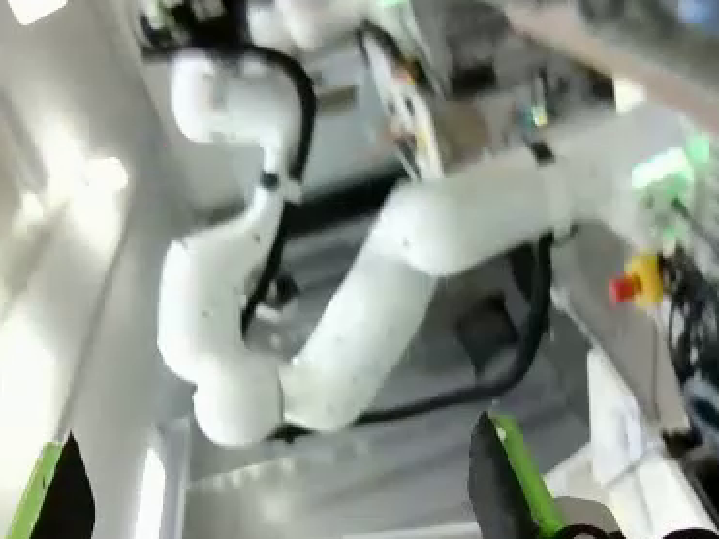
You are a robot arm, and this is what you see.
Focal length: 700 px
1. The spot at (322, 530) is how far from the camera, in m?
about 3.3m
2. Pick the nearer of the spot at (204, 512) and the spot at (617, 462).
the spot at (617, 462)
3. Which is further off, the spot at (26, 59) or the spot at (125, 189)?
the spot at (125, 189)
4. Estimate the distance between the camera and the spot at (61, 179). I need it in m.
about 3.5m
